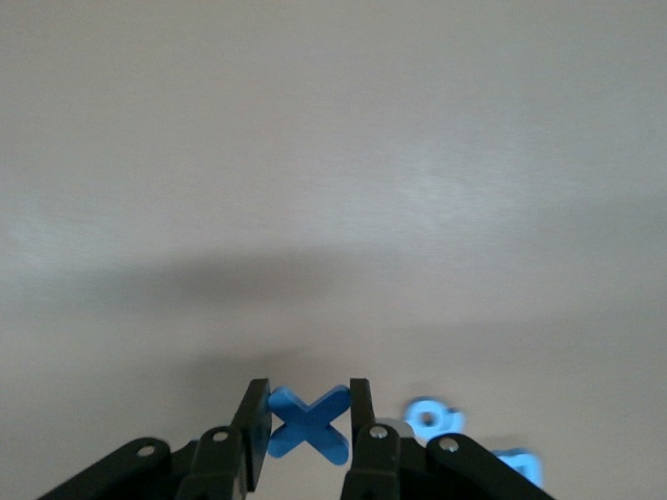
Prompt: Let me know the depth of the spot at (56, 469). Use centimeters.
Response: About 24.7 centimeters.

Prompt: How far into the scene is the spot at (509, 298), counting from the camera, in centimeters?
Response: About 24.5 centimeters.

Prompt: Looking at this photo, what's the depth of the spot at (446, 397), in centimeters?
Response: About 24.8 centimeters.

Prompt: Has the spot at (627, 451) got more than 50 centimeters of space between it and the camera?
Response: No.

